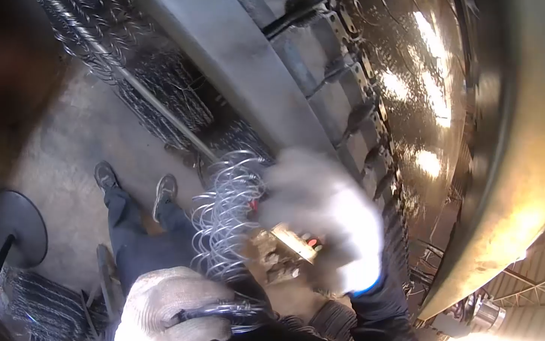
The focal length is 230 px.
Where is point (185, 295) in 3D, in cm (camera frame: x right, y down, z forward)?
(-6.5, 9.1, 14.3)

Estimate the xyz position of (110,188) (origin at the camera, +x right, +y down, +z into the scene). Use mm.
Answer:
(-744, 69, 864)

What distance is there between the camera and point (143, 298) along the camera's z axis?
0.137m

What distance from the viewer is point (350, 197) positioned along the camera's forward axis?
0.623 ft

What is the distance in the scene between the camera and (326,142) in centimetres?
25.5

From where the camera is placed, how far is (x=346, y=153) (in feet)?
0.935

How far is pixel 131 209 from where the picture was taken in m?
0.809

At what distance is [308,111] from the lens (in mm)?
228

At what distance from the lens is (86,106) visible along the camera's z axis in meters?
0.772

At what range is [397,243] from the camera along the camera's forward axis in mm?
562

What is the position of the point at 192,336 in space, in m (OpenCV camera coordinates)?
(-0.067, 0.137, 0.147)

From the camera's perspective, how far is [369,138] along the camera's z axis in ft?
1.006
